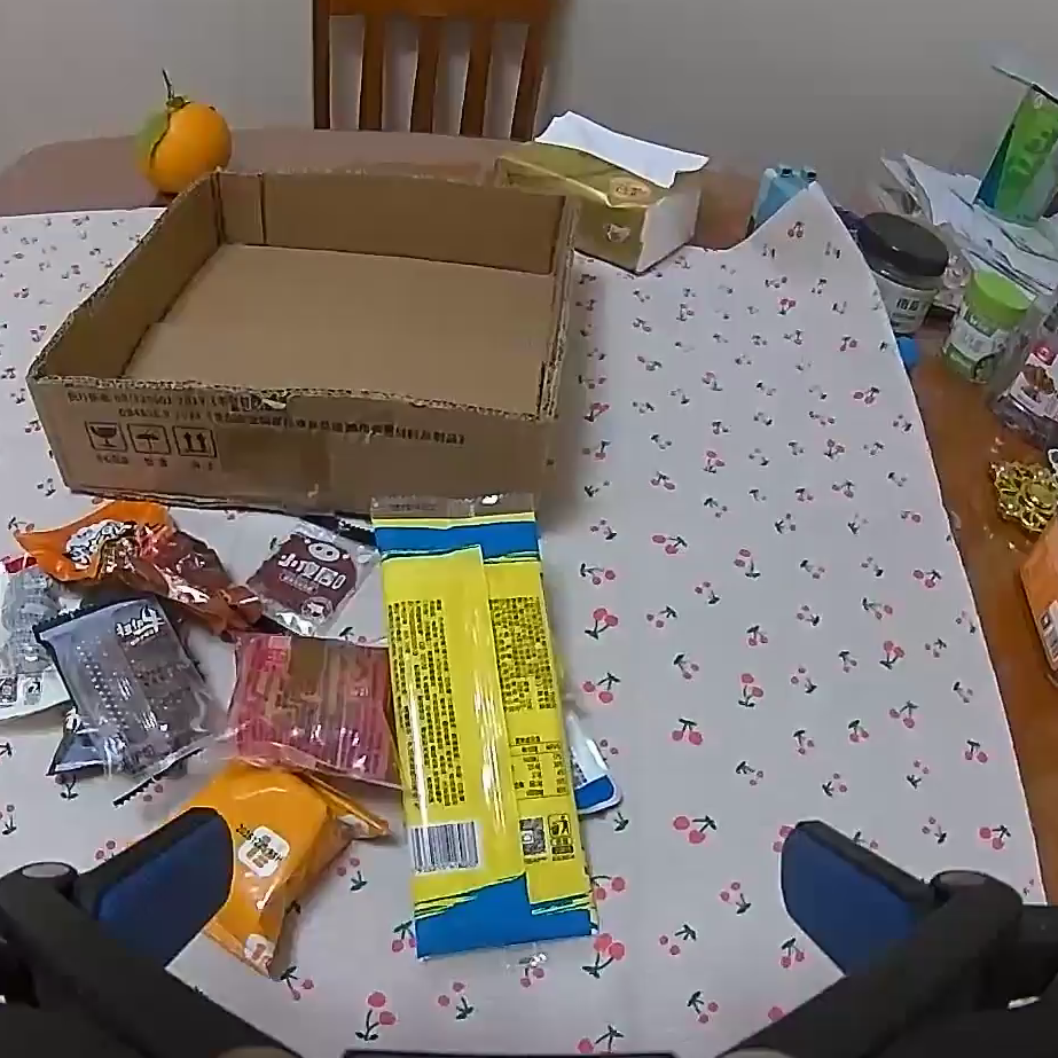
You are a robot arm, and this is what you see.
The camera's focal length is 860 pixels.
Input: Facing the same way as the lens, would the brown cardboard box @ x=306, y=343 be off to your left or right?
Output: left
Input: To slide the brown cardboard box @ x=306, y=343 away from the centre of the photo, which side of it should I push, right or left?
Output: right
